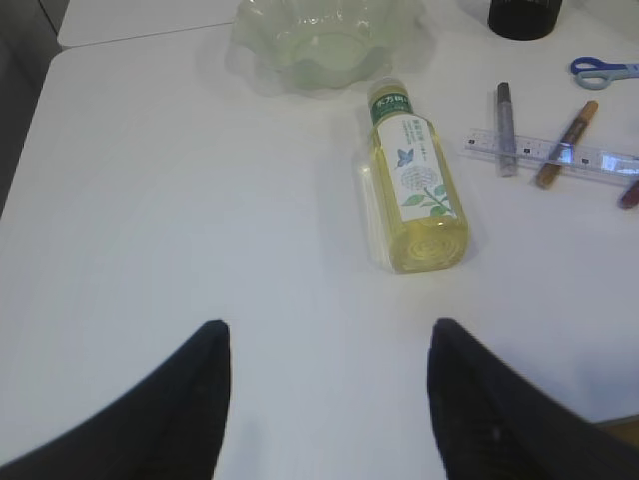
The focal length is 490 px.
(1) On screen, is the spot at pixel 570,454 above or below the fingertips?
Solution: Below.
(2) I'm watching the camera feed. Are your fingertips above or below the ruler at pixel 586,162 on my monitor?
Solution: Below.
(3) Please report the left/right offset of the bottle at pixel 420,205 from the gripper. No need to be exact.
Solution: Right: 7 centimetres.
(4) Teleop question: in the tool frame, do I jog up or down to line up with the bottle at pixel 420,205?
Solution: Down.
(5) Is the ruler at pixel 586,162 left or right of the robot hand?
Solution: Right.
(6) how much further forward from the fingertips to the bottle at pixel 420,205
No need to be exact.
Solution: 26 centimetres.
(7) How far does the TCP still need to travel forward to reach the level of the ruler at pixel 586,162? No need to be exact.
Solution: 34 centimetres.
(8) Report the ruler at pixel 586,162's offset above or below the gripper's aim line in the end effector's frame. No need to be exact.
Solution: Down: 4 centimetres.
